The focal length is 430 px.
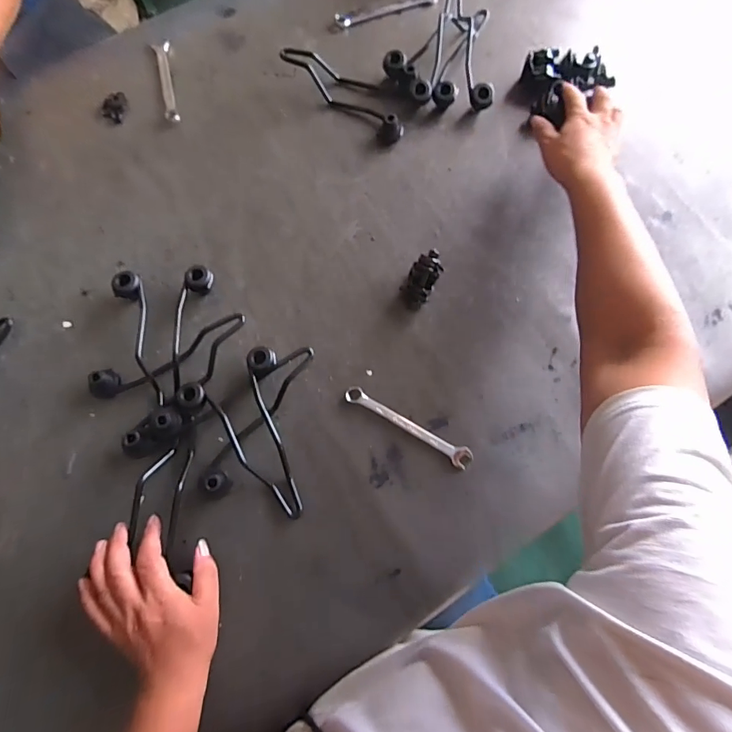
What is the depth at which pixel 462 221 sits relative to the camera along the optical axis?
0.579 m

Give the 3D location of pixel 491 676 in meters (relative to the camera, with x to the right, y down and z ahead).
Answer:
(0.080, 0.197, 0.271)

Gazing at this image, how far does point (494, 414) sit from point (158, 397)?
0.411 meters

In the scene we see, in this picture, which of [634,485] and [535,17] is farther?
[535,17]

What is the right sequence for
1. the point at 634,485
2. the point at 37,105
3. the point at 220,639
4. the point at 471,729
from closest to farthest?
the point at 471,729 < the point at 634,485 < the point at 220,639 < the point at 37,105

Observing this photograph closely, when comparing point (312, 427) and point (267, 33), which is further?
point (267, 33)

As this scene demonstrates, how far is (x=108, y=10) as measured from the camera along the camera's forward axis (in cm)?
138.7

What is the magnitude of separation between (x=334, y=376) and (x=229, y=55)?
1.715 feet

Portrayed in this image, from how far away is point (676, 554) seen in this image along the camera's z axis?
23.1 centimetres

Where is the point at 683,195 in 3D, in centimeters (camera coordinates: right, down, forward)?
(44.7, -24.0, 60.2)

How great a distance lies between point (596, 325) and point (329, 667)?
44.0 cm

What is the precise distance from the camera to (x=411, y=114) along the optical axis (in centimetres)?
63.0

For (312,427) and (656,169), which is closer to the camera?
(312,427)

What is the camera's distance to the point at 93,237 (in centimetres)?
57.0

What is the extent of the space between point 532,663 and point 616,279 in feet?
1.034

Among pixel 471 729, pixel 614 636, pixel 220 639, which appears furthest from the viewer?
pixel 220 639

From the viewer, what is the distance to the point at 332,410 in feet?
1.706

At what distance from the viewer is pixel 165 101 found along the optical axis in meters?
0.626

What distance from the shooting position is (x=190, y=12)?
0.669 metres

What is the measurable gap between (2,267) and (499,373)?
0.660 meters

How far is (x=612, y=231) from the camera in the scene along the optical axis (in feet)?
1.309

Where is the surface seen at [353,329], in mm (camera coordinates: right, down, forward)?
(-17, -47, 546)

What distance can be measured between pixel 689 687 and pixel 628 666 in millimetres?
23
